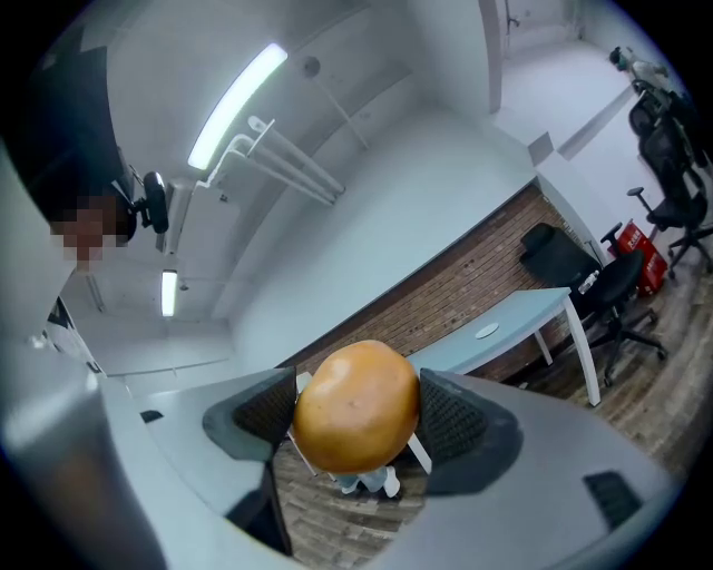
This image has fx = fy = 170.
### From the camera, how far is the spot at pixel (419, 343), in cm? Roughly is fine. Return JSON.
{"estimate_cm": 156}

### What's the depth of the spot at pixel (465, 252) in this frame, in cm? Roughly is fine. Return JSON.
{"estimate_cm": 140}

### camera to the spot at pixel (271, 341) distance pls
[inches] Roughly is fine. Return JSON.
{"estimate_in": 101}

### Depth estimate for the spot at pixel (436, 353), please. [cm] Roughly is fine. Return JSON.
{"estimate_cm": 112}

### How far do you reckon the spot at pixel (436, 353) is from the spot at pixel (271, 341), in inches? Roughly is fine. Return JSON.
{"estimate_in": 98}

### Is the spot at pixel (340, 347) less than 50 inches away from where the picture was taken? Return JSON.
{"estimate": false}

